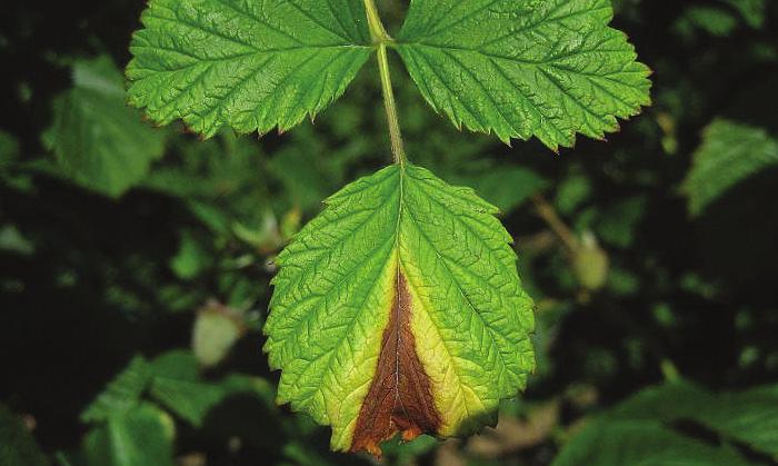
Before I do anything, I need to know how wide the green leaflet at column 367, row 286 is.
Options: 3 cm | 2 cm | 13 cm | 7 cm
7 cm
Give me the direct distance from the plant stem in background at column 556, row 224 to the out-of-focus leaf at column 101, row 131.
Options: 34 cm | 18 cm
18 cm
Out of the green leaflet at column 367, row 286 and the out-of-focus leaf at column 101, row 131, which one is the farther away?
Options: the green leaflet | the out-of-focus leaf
the out-of-focus leaf
